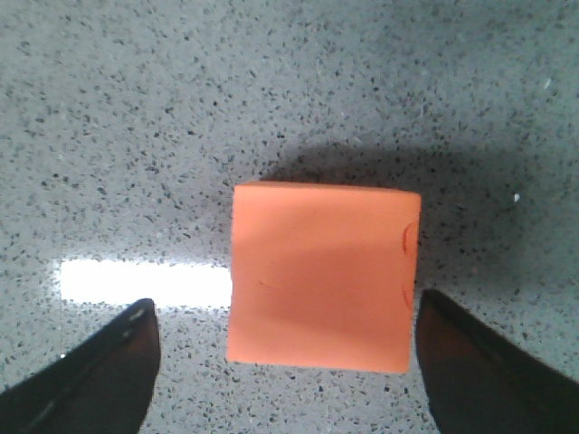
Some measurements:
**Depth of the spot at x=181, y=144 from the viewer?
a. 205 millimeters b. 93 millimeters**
a

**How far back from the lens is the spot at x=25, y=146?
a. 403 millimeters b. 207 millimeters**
b

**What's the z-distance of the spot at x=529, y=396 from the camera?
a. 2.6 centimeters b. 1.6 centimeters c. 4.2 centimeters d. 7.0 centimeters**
d

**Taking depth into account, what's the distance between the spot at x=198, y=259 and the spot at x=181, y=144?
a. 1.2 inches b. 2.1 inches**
b

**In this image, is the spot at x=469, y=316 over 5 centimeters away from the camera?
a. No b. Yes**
b

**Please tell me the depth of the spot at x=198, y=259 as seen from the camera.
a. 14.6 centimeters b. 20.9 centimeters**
b

